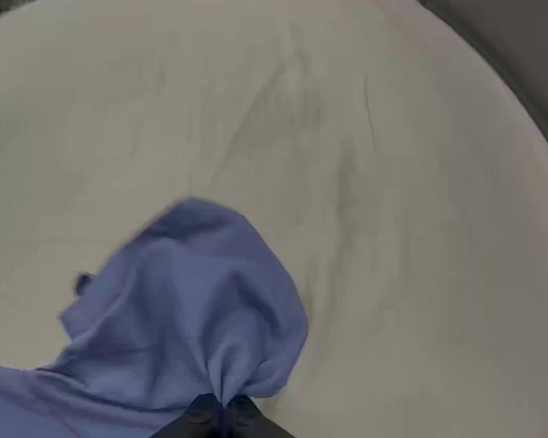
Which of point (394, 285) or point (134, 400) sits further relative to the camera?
point (394, 285)

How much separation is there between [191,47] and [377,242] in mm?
303

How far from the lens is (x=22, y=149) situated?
0.211 metres

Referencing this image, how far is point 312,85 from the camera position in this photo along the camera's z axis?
289mm

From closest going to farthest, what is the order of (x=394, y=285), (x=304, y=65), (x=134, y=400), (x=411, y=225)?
(x=134, y=400), (x=394, y=285), (x=411, y=225), (x=304, y=65)

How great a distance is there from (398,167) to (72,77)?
367mm

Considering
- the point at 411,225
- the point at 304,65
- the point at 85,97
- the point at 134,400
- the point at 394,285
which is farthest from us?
the point at 304,65

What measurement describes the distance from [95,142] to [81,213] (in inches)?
2.94

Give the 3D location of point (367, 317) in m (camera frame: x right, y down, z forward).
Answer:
(0.059, 0.058, 0.169)

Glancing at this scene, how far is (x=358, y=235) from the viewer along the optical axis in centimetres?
19.9

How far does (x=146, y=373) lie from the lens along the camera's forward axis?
0.145 metres

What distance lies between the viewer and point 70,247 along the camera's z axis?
0.545ft

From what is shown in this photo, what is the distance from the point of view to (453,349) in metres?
0.166

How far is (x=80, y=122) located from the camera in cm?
23.2

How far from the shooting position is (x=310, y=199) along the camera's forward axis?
0.209 m

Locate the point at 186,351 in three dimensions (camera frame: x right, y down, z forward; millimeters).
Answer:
(-51, 78, 156)

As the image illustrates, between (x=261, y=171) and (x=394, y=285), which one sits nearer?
(x=394, y=285)

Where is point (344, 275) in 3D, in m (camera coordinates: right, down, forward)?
(0.045, 0.034, 0.182)

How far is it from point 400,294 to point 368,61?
0.306m

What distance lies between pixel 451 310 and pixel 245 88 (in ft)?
0.838

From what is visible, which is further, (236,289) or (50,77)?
(50,77)

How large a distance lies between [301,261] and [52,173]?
0.211m

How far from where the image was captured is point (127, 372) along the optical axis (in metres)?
0.143
